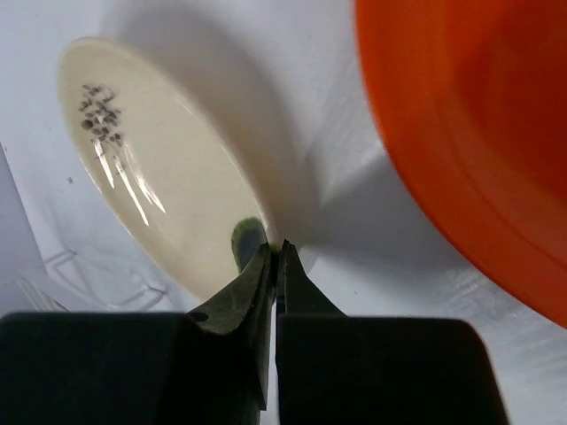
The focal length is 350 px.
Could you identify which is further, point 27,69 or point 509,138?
point 27,69

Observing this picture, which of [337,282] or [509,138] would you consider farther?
[337,282]

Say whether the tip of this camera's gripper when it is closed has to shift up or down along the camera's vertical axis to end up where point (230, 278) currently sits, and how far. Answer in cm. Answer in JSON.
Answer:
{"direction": "down", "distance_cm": 2.0}

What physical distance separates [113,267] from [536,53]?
37.9 centimetres

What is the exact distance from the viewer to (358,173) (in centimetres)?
11.8

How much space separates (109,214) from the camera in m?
0.291

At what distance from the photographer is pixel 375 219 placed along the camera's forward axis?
12.2 centimetres

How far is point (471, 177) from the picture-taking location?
0.084 m

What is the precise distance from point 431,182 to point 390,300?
0.065 m

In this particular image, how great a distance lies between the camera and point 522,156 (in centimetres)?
7.9

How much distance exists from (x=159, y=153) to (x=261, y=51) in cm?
9.3

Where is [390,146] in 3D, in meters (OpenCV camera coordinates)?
(0.024, -0.016, 0.085)

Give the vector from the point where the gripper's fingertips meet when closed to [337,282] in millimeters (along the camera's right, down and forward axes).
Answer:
(26, 12, 0)

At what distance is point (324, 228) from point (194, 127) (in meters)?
0.075

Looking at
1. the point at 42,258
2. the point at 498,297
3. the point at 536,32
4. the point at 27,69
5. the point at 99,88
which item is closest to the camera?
the point at 536,32

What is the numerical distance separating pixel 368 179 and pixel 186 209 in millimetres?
119

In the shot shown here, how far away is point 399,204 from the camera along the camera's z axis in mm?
113

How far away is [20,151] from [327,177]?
15.97 inches

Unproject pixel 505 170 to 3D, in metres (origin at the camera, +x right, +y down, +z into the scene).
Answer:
(0.051, -0.010, 0.081)

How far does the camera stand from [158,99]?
16.3cm

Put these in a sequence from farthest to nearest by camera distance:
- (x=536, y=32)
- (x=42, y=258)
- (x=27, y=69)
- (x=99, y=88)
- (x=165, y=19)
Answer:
(x=42, y=258)
(x=27, y=69)
(x=99, y=88)
(x=165, y=19)
(x=536, y=32)

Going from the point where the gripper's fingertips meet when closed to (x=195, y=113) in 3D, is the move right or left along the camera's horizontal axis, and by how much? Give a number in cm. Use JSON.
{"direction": "left", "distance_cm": 3.5}

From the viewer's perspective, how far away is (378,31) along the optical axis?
7.7 cm

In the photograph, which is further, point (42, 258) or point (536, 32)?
point (42, 258)

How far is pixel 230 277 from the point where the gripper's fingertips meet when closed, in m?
0.059

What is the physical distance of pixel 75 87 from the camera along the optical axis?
17.4 cm

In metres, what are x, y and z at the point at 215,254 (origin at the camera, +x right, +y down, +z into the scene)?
(-0.043, 0.025, 0.201)
